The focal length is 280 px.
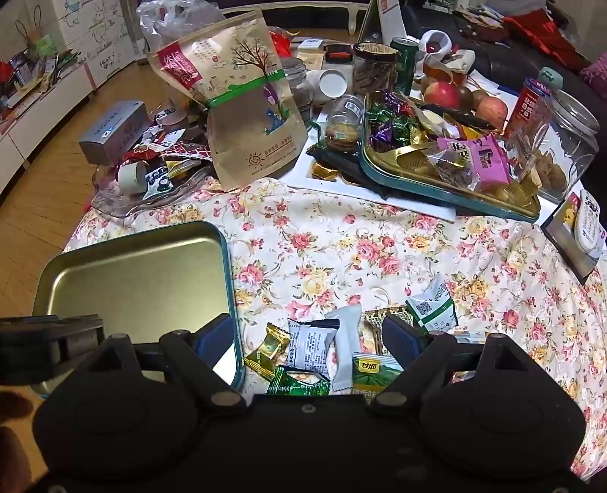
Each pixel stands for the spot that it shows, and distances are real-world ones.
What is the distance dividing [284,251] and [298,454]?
0.932 feet

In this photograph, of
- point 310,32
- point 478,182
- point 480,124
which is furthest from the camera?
point 310,32

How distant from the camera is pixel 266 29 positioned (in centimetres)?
30.6

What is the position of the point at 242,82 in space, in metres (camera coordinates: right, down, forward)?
(-0.086, -0.210, 0.304)

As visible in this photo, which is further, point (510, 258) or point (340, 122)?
point (340, 122)

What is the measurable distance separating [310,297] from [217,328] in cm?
18.9

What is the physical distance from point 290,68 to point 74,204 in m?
0.96

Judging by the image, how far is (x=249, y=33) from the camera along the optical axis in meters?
0.30

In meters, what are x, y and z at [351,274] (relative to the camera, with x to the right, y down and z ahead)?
(0.044, 0.027, 0.305)

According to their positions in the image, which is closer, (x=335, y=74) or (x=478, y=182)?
(x=478, y=182)

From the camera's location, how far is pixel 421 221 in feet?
1.10

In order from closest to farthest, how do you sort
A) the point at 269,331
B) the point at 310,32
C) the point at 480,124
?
1. the point at 269,331
2. the point at 480,124
3. the point at 310,32

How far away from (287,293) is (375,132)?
0.22 m

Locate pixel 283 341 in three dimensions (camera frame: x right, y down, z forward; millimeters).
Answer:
(-25, 86, 255)

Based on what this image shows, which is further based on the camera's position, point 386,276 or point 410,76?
point 410,76

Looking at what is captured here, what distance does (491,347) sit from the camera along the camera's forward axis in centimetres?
7.2

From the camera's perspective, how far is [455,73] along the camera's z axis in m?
0.50

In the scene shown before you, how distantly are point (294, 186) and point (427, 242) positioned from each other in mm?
180

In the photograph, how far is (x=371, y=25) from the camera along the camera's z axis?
0.41 metres

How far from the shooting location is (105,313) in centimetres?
27.3

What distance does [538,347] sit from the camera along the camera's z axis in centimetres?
24.6

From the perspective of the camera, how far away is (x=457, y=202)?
1.050ft

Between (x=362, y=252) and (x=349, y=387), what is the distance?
0.496ft
